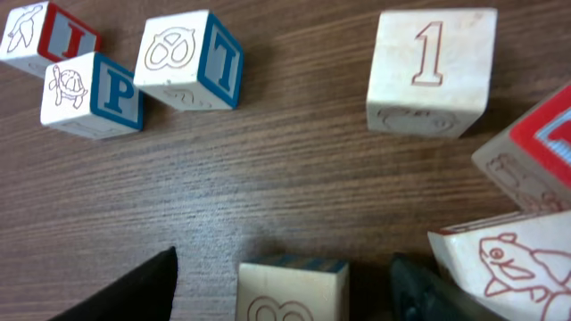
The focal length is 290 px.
From the end effector fingertips to the cream cube near (431, 69) it is 0.08 m.
